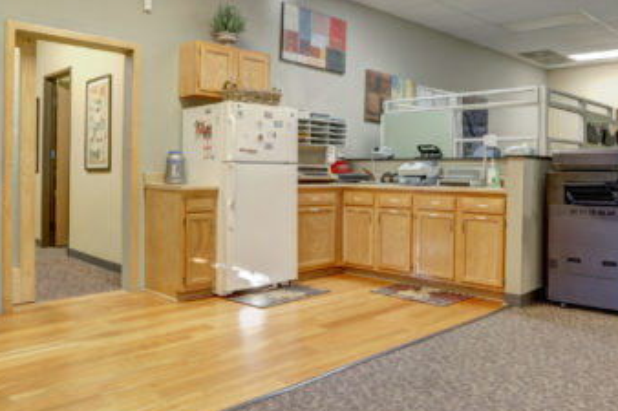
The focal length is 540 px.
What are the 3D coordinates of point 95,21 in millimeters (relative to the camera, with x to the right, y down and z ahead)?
(-1624, -1447, 4419)

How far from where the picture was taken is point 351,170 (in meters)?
5.79

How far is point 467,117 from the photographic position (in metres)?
7.71

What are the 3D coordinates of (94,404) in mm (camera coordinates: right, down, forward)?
(-906, 856, 2559)

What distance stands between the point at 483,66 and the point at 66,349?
694 cm

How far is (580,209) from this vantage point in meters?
3.72

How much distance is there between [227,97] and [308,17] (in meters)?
1.59

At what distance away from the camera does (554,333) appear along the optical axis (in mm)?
3296

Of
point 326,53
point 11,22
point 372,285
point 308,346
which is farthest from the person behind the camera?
point 326,53

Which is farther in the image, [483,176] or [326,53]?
[326,53]

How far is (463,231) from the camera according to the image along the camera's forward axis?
4293 millimetres

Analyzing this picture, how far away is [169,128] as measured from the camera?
4891mm

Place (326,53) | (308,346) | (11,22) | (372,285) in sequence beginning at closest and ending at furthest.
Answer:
(308,346) → (11,22) → (372,285) → (326,53)

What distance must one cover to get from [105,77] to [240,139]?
220 cm

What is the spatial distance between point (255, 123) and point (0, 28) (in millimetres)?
1818

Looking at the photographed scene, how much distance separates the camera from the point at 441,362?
2880 mm

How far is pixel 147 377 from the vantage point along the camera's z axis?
9.38 ft

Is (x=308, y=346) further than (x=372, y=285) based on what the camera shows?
No

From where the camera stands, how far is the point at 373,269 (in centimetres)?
505

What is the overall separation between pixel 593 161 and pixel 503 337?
1.46 metres

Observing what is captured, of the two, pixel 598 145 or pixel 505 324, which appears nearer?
pixel 505 324

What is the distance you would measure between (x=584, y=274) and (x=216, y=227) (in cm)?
289

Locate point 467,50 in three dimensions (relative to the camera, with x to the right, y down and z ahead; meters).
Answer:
(2.40, -2.36, 7.76)
